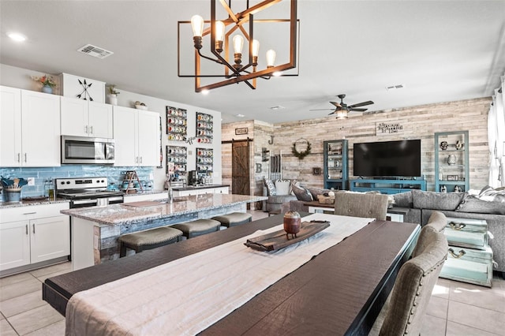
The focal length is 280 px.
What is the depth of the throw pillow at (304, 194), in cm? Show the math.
Endpoints: (292, 191), (312, 196)
True span: about 34.9 cm
Apparent span = sqrt((312 - 292)^2 + (196 - 191)^2) = 21 px
Depth = focal length * true span / apparent span = 280 * 34.9 / 21 = 465.3 cm
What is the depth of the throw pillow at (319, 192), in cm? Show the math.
Endpoints: (307, 189), (328, 192)
True span: about 35.9 cm
Apparent span = sqrt((328 - 307)^2 + (192 - 189)^2) = 21 px
Depth = focal length * true span / apparent span = 280 * 35.9 / 21 = 478.7 cm
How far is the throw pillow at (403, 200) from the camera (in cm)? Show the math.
Endpoints: (393, 199), (412, 199)
True span: about 25.3 cm
Apparent span = 412 - 393 = 19 px
Depth = focal length * true span / apparent span = 280 * 25.3 / 19 = 372.8 cm
